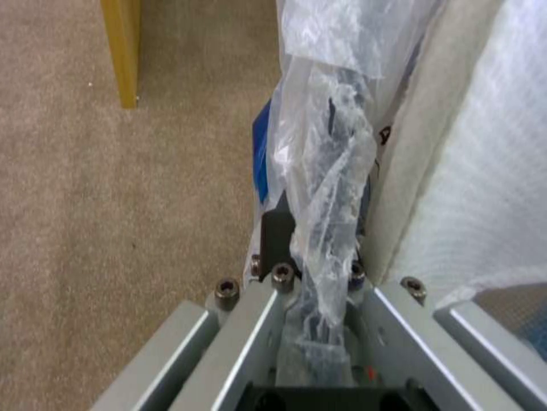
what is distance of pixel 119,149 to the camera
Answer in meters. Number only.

0.481

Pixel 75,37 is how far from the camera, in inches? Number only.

22.2

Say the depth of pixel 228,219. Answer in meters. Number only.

0.473

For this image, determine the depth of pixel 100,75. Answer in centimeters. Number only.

54.0

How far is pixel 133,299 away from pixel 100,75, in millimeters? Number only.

358

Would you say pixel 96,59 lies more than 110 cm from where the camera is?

No.

